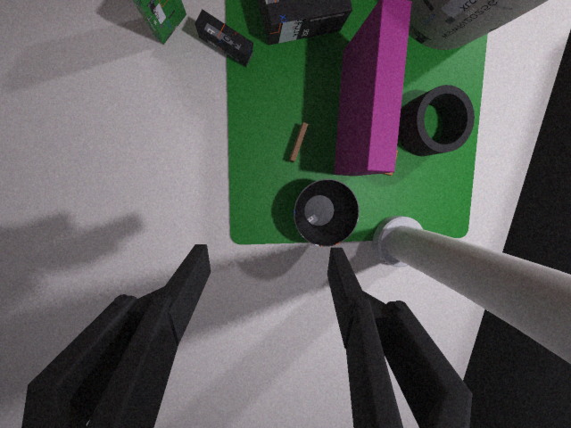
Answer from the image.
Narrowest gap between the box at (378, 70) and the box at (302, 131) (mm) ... 54 millimetres
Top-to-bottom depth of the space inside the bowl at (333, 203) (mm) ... 40 millimetres
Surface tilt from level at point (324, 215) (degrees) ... 0°
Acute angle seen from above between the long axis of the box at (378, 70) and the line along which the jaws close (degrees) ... 88°
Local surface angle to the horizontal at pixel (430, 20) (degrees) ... 84°
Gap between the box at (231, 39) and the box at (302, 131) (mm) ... 116 millimetres
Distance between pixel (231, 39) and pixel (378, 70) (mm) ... 199 millimetres
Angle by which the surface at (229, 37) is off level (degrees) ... 0°
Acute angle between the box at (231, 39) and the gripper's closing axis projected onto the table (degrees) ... 26°
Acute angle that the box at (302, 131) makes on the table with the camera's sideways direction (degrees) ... 70°
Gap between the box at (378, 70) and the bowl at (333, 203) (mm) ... 14 millimetres
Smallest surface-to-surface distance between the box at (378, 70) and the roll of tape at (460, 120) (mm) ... 71 millimetres
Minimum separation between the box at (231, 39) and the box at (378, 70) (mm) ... 141 millimetres
